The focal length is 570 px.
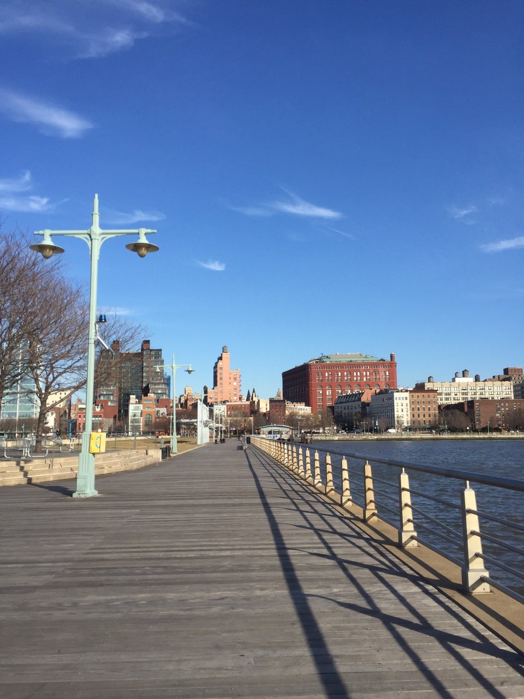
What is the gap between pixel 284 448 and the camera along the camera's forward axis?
86.3 feet

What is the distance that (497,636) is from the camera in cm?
397

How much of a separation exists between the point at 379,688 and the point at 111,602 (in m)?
2.60

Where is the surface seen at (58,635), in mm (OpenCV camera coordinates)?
(-1477, 2075, 4102)

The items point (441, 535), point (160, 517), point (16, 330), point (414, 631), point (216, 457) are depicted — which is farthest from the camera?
point (216, 457)

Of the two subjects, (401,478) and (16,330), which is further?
(16,330)

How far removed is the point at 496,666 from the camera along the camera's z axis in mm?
3486

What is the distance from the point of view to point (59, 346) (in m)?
25.3

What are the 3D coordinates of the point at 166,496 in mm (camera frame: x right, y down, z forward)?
(-2229, 3424, 13172)

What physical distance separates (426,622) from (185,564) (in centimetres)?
289

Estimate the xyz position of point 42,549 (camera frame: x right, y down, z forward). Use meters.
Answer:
(-2.79, 2.54, 7.18)

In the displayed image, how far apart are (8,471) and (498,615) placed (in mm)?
15623

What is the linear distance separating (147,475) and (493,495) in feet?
51.7

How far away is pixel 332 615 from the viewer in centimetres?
445

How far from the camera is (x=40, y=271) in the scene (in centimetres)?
2298

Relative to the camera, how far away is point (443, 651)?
371cm

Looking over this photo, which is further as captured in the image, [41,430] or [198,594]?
[41,430]

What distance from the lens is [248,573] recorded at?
5844 mm

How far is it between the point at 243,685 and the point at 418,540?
4222mm

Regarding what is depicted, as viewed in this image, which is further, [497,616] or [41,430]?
[41,430]

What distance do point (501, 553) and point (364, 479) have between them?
21.8 feet

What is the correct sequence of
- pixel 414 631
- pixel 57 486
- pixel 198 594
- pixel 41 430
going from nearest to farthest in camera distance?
pixel 414 631, pixel 198 594, pixel 57 486, pixel 41 430

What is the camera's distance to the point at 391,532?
7.89 metres
